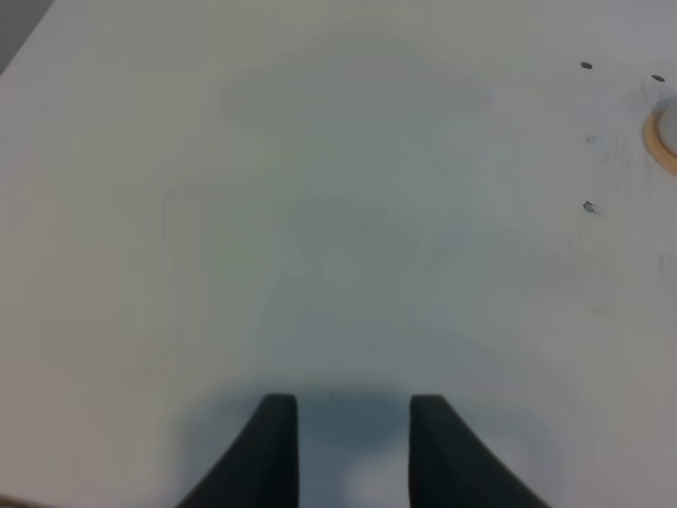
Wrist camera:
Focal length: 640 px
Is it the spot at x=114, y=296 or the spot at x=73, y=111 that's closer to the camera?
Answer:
spot at x=114, y=296
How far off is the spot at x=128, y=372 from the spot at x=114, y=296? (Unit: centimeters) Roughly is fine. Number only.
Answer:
5
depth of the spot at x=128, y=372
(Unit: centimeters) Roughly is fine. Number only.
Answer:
34
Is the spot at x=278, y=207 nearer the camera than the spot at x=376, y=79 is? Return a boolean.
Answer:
true
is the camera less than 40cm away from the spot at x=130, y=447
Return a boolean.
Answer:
true
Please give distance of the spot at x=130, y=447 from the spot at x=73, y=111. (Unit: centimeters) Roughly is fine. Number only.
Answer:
24
